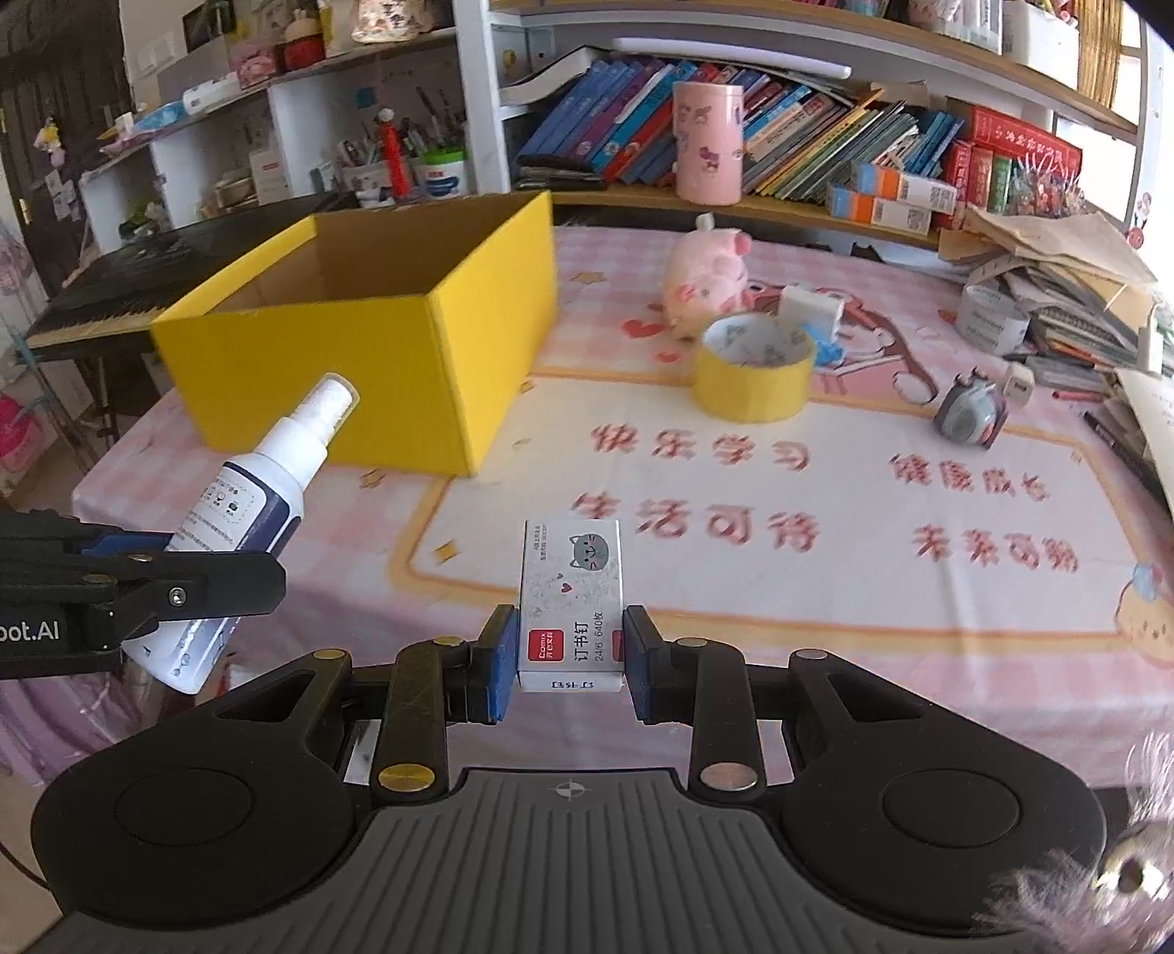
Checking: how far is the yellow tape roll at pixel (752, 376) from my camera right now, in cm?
approx. 31.7 cm

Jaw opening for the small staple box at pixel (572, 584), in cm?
approx. 2.7 cm

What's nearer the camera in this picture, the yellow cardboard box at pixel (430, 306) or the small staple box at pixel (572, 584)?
the small staple box

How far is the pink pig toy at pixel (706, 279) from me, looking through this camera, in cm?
approx. 38.7 cm

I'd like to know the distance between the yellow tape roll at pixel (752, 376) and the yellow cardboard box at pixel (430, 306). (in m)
approx. 0.193 m

